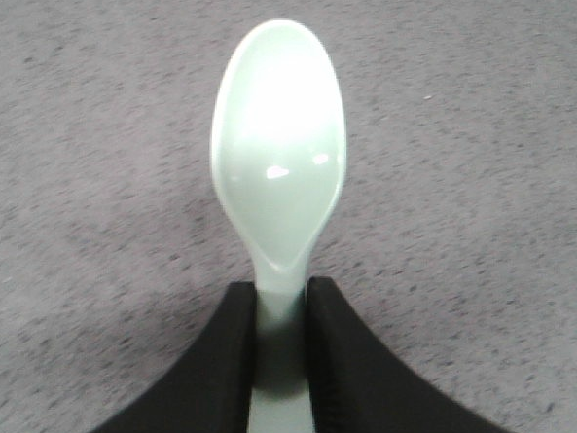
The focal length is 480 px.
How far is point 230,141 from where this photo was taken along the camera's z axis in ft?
0.44

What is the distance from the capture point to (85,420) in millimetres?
241

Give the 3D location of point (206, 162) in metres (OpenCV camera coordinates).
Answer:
(-0.051, -0.033, 0.296)

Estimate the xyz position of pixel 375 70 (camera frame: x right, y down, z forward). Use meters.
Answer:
(0.060, -0.102, 0.335)

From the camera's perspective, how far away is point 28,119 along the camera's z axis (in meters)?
0.29

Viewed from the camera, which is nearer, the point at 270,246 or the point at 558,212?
the point at 270,246

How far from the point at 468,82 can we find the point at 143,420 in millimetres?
334

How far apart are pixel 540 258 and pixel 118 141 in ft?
0.87

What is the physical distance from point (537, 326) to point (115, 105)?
285mm

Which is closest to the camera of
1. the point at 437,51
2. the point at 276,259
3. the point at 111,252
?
the point at 276,259

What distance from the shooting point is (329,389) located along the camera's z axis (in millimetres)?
88

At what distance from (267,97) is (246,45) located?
0.02 meters

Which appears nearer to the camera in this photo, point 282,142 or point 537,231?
point 282,142

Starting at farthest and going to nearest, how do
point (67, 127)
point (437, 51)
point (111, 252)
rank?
point (437, 51)
point (67, 127)
point (111, 252)

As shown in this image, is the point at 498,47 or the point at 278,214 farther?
the point at 498,47

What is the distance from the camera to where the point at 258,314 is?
11.4cm

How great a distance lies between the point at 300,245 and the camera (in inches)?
4.88

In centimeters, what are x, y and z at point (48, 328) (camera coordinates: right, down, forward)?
(-12.5, 5.8, 25.3)

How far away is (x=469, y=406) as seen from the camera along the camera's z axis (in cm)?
26.5

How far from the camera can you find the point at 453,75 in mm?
341

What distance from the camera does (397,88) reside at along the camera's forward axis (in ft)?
1.09

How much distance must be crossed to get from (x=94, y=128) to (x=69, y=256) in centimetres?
8.1

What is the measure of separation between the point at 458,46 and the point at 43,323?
32.4 cm
